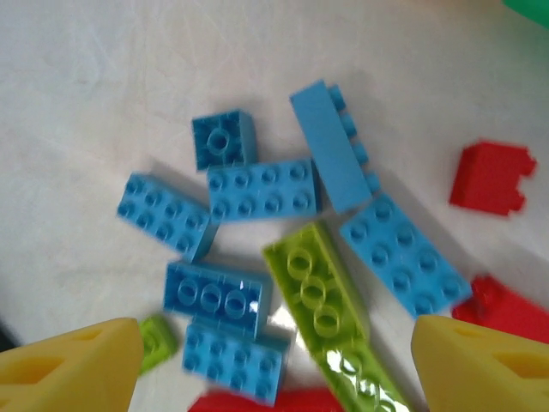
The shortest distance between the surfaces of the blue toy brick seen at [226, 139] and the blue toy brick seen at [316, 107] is 1.2 inches.
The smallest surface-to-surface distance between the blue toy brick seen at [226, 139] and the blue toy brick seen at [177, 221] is 0.8 inches.
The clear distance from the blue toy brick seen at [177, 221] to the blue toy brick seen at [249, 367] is 1.5 inches.
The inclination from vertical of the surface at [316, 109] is 89 degrees.
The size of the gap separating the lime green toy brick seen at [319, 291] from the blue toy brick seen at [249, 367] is 0.9 inches.
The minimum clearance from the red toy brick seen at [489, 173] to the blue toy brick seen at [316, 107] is 1.4 inches.
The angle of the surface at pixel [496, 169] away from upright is 88 degrees.
